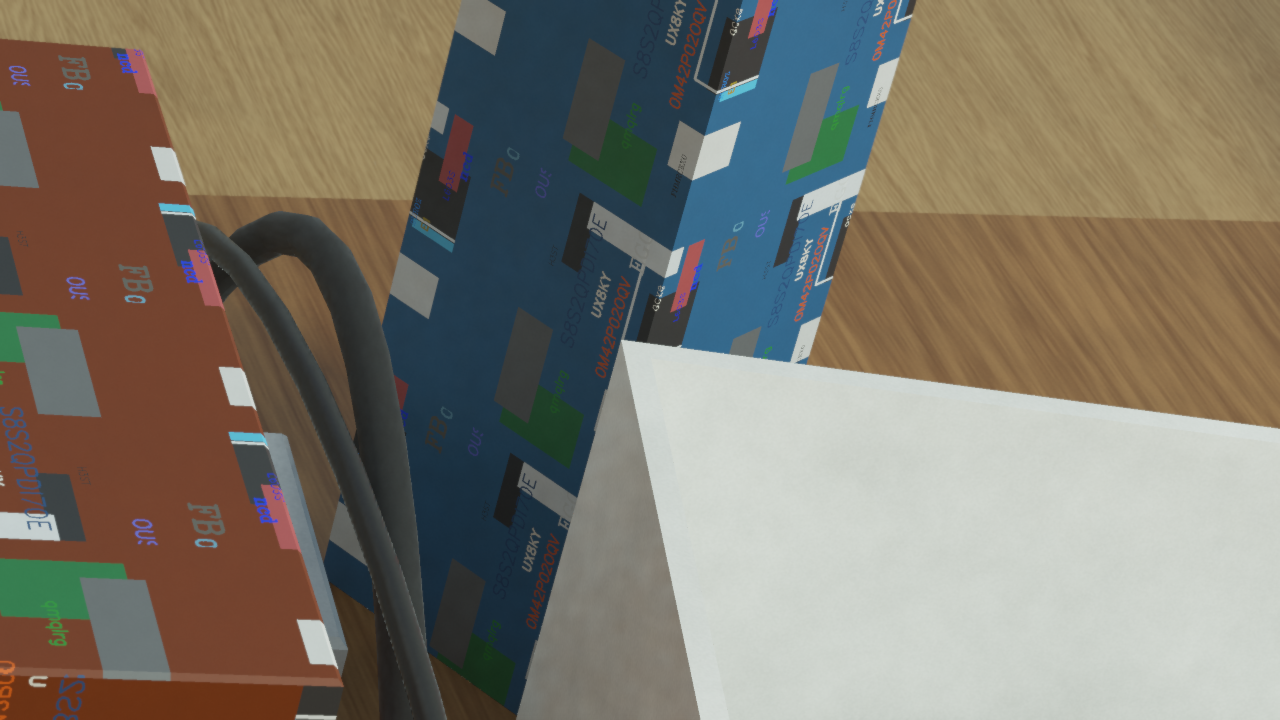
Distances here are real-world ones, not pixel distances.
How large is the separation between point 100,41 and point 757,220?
1548 mm

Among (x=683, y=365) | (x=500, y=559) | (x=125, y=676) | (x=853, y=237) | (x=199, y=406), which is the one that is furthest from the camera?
(x=853, y=237)

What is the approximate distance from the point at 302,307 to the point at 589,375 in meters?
0.19

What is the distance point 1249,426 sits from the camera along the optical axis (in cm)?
108.3

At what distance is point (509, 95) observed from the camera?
107.3cm

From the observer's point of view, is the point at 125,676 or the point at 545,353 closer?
the point at 125,676

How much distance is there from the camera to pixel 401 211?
1.31 metres

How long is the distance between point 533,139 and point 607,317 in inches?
1.71

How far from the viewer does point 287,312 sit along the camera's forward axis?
3.010 feet

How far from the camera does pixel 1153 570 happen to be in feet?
3.59

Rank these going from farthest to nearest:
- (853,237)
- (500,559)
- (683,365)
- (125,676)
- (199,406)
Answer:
(853,237), (500,559), (683,365), (199,406), (125,676)

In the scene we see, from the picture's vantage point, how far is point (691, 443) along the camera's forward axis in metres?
1.06

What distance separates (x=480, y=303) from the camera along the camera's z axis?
43.20 inches

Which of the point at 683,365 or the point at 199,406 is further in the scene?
the point at 683,365

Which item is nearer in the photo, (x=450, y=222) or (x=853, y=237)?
(x=450, y=222)

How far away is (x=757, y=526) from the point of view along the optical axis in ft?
3.53

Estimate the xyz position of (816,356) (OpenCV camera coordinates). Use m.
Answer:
(0.048, -0.001, 1.300)

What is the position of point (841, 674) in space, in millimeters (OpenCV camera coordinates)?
(47, 73, 1102)

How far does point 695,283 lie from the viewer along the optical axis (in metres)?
1.07

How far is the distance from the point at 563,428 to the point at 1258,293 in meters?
0.36

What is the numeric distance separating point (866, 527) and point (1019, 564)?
38 millimetres

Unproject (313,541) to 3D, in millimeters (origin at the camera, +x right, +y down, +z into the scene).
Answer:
(-74, 41, 1076)

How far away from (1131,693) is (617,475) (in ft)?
0.50
